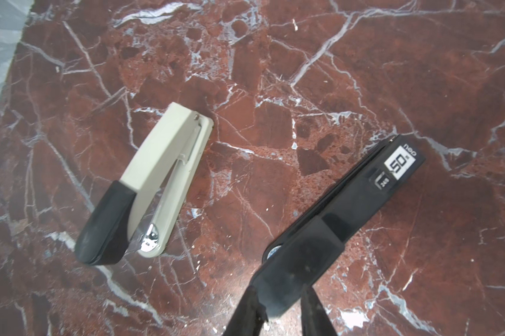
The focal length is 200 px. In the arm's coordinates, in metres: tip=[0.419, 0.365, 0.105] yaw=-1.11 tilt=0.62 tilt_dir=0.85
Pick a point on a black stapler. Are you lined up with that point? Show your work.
Black stapler: pixel (339, 222)
Where the gripper would land if lowered straight down: (285, 276)
Gap right in the picture ≈ 0.032 m
Gap up in the picture ≈ 0.028 m
Picture right, in the arm's axes = (cos(yaw), sin(yaw)) = (cos(-1.11), sin(-1.11)) = (0.445, -0.896)
Picture up, in the arm's axes = (-sin(yaw), cos(yaw)) = (0.896, 0.445)
Move = gap right × picture right + gap up × picture up = 0.032 × (0.445, -0.896) + 0.028 × (0.896, 0.445) = (0.039, -0.016) m
Target = tip + move = (0.419, 0.365) + (0.039, -0.016) = (0.458, 0.349) m
Distance to move = √(0.039² + (-0.016)²) = 0.042 m
Lined up (within 0.02 m)? 0.042 ≥ 0.02, so no
